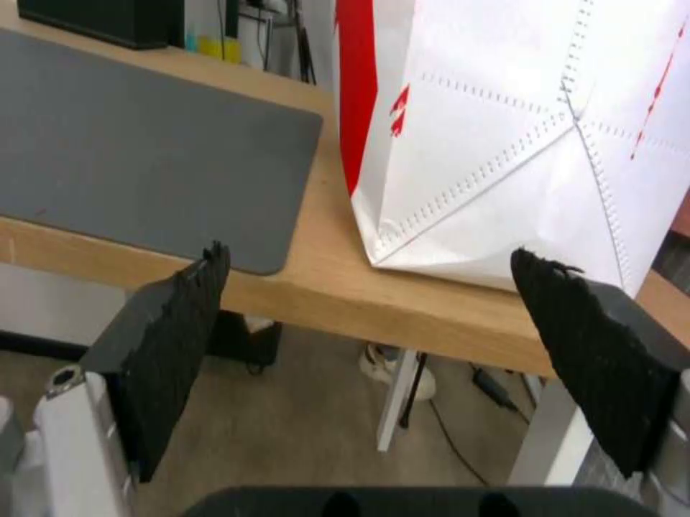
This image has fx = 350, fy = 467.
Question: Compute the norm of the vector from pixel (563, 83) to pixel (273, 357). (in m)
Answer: 1.121 m.

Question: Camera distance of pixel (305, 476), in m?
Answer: 0.960 m.

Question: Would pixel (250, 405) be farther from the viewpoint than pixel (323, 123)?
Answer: Yes.

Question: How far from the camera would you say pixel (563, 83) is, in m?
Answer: 0.198 m.

